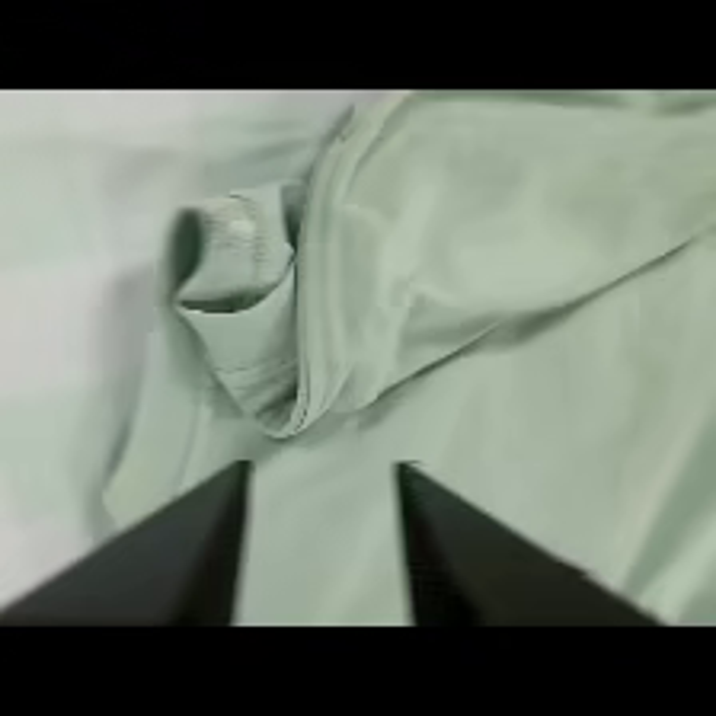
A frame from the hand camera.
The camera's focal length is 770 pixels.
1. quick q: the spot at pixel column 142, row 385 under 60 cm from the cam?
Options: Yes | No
Yes
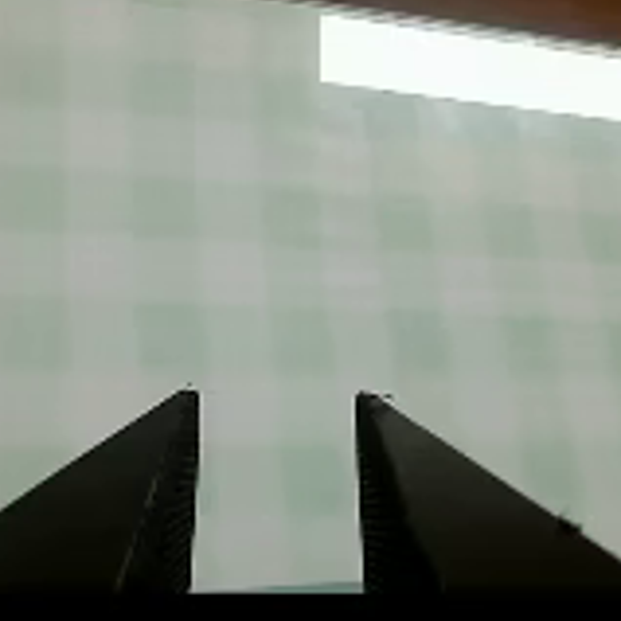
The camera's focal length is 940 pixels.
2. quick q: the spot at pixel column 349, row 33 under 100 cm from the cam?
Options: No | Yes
Yes
